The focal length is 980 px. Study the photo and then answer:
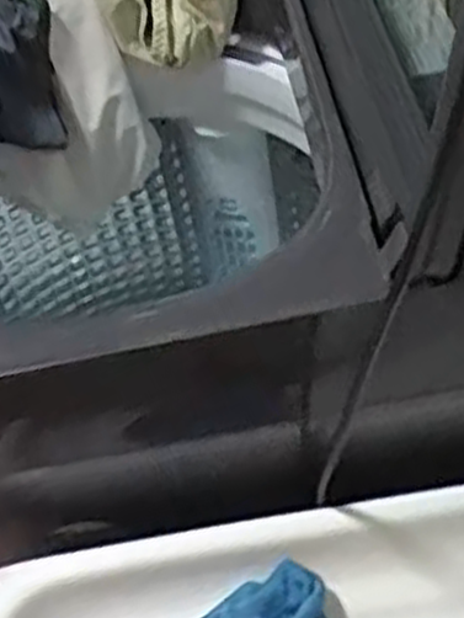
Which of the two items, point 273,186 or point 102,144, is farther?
point 273,186

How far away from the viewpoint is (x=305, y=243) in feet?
2.08

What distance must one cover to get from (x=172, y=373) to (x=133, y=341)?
0.372 feet

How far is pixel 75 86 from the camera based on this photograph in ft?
3.07

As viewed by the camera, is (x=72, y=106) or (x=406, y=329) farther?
(x=72, y=106)

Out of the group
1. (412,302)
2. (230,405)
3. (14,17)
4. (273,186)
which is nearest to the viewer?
(412,302)

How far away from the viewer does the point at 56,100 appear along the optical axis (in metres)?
0.90

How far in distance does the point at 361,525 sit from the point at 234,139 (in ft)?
1.70

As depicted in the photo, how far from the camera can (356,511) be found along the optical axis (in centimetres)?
63.5

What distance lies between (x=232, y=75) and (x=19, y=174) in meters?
0.23

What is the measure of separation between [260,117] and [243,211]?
15.2cm

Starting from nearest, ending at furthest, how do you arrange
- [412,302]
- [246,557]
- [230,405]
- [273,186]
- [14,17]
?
[412,302], [246,557], [230,405], [14,17], [273,186]

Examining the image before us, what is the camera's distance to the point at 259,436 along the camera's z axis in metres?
0.66

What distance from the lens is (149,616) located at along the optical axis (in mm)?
629

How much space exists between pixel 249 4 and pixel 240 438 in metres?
0.44

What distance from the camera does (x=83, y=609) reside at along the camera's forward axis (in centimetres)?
62.8

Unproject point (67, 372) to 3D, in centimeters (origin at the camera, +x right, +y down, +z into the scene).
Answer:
(-11.5, 4.4, 68.7)

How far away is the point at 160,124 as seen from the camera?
41.83 inches

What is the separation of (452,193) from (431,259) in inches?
1.65

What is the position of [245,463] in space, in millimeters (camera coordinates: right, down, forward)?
(9, 104, 670)

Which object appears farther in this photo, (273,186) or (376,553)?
(273,186)

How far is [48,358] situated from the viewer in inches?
22.56

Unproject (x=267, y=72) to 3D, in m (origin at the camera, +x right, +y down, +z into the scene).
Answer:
(0.034, -0.229, 0.939)
